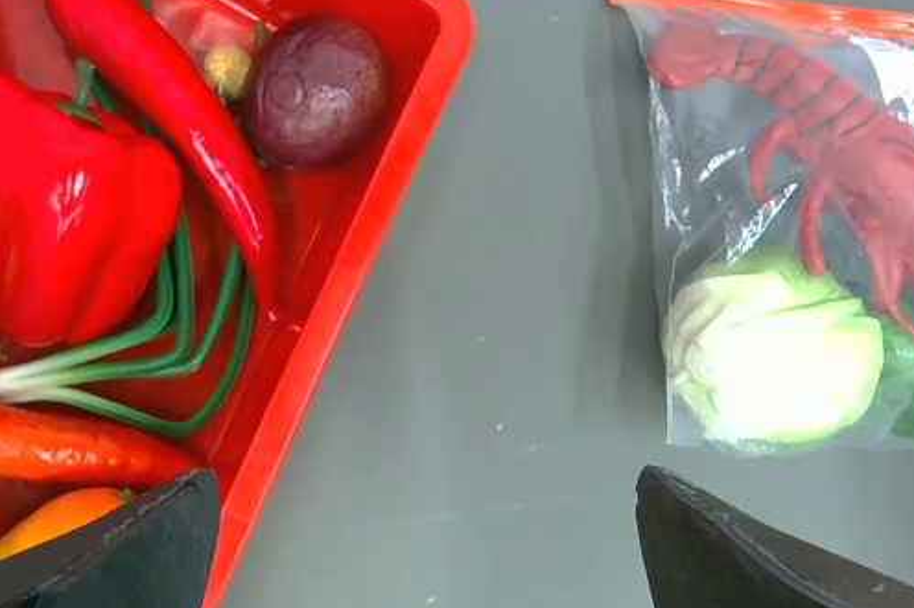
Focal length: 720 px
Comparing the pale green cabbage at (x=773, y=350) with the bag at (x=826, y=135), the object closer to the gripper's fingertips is the pale green cabbage.
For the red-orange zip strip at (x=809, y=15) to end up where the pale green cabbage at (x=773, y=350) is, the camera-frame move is 6.5 centimeters left, 19.5 centimeters down and 8.6 centimeters back.
